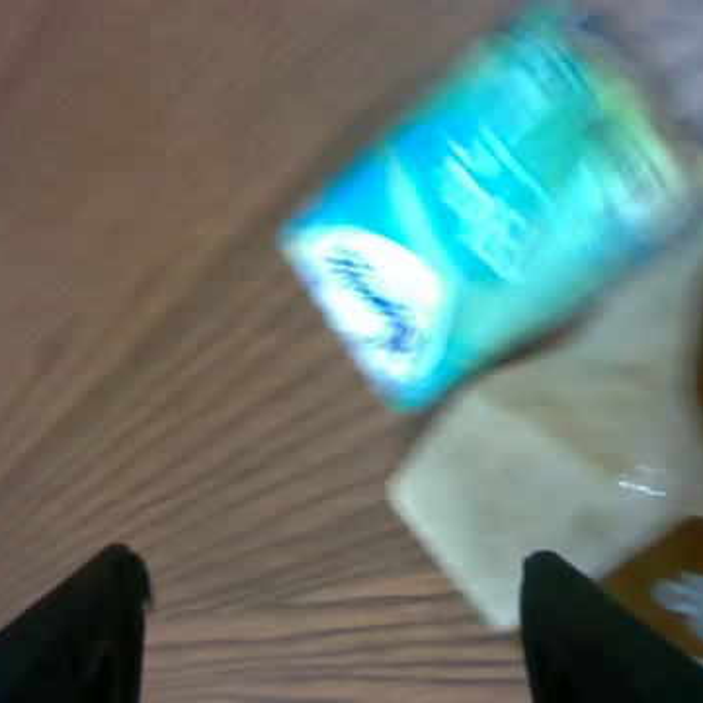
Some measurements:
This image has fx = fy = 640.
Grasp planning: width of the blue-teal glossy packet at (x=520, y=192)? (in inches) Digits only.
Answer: 2.0
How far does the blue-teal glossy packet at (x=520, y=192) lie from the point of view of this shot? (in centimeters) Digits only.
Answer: 11.5
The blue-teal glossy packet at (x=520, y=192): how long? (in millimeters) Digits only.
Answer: 76
